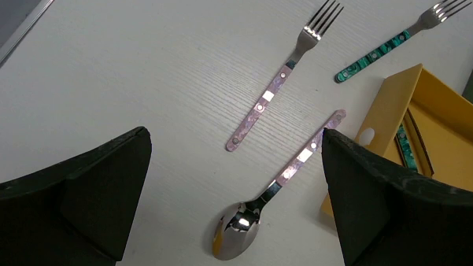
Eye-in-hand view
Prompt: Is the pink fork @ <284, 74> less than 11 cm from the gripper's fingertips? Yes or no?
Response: No.

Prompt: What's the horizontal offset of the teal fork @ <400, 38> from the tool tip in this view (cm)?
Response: Right by 19.9 cm.

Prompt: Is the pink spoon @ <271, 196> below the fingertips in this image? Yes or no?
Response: Yes.

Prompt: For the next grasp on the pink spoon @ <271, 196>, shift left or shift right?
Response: Right.

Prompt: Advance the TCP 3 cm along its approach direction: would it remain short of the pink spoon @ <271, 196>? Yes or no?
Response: Yes.

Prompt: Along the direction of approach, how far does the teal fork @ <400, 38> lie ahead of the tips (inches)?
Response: Around 8.8 in.

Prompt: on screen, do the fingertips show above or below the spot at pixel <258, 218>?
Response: Above.

